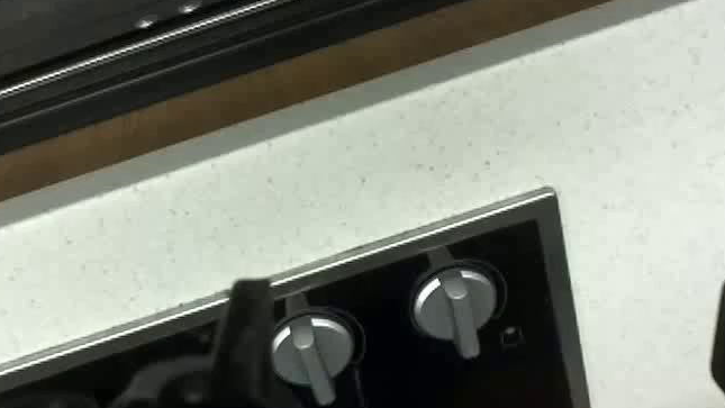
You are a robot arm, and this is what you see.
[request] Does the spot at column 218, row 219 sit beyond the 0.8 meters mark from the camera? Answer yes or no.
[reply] No
